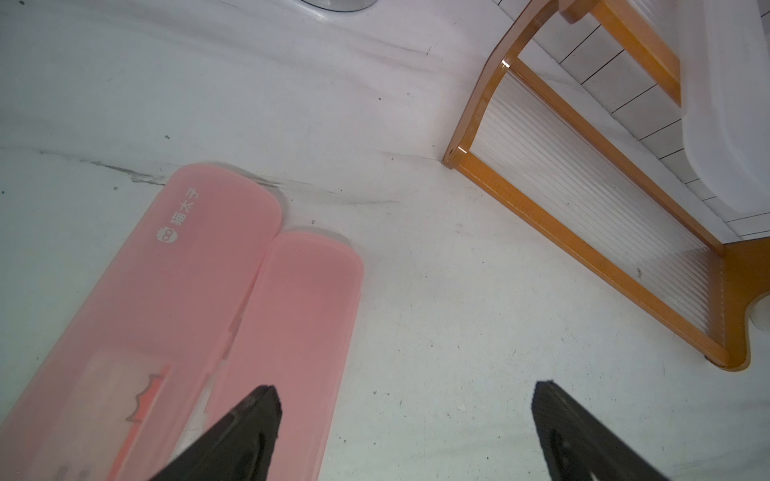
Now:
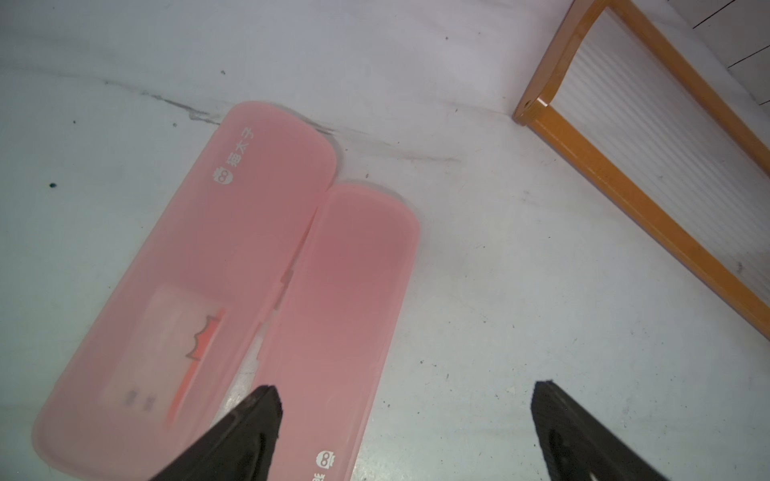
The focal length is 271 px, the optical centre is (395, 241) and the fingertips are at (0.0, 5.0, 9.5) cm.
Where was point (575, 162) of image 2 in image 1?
[496, 197]
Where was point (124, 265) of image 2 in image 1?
[56, 333]
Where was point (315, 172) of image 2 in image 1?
[261, 223]
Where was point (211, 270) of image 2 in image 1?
[155, 328]
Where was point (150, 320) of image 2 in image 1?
[85, 387]
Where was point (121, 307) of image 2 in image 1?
[51, 378]
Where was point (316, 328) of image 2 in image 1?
[266, 373]
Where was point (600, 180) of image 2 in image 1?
[518, 210]
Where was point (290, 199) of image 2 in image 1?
[237, 251]
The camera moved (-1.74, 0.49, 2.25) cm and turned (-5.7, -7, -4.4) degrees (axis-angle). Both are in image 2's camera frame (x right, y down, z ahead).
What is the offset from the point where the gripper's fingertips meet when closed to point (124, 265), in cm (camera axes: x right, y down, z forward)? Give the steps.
In image 1: (56, 333)
Lens distortion: small
With the camera's turn undone = (56, 333) rotated by (5.7, 7, 4.4) degrees = (132, 273)
Shift in x = 132 − 124 = 8 px, too small to triangulate
Estimated depth ≈ 16.1 cm
Right of the camera ≈ -16.2 cm
Down from the camera ≈ 1.3 cm
From the fingertips = (right, down, depth) − fingertips = (-16.2, 1.3, 16.1) − (0.0, 5.0, 9.5) = (-16.2, -3.7, 6.6) cm
Between the fingers? no
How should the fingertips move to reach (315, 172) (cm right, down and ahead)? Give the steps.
In image 1: (261, 223)
Lens distortion: small, but non-square pixels can throw off triangulation
Estimated depth ≈ 18.4 cm
Right of the camera ≈ -5.5 cm
Down from the camera ≈ -4.4 cm
From the fingertips = (right, down, depth) − fingertips = (-5.5, -4.4, 18.4) − (0.0, 5.0, 9.5) = (-5.5, -9.4, 8.9) cm
Between the fingers? no
